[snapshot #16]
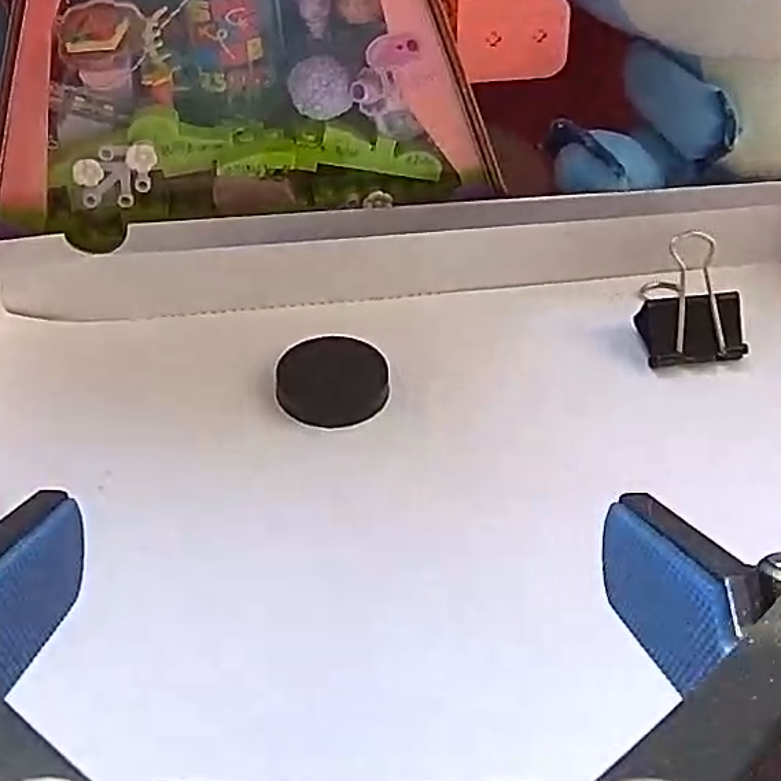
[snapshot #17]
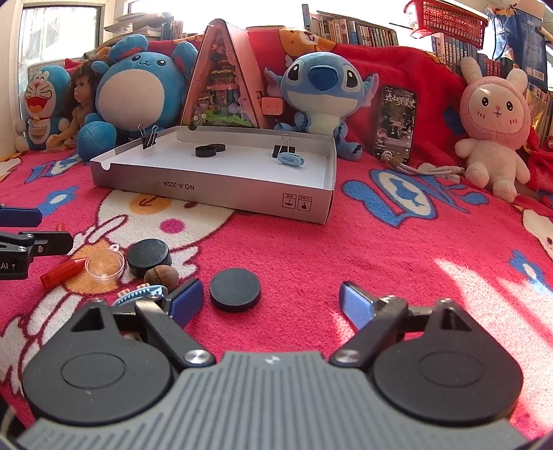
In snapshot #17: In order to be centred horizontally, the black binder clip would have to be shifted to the right.
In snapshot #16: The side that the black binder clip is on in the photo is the right.
